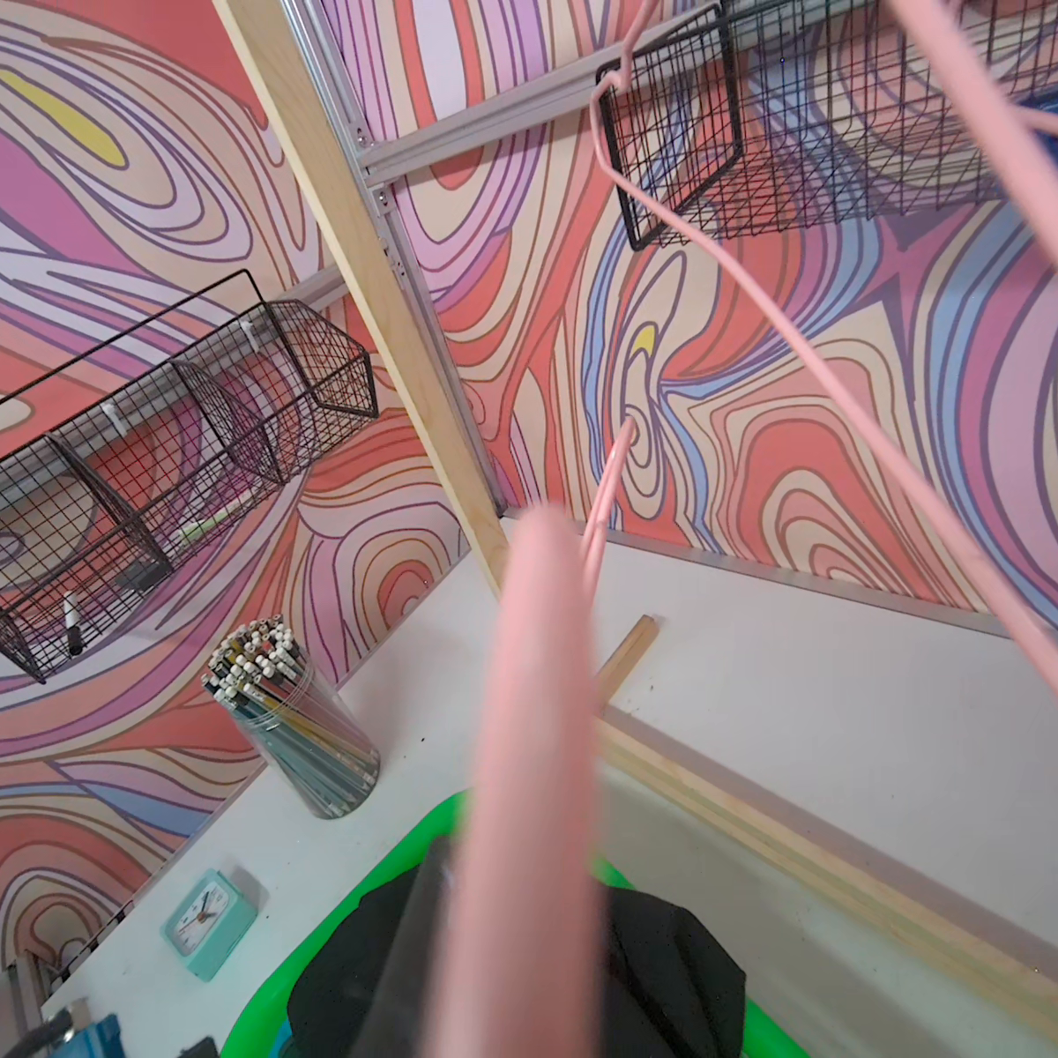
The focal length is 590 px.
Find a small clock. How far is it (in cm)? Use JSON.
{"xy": [211, 920], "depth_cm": 51.7}
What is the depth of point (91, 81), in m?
0.512
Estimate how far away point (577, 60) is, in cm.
45.7
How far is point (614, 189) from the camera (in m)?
0.533
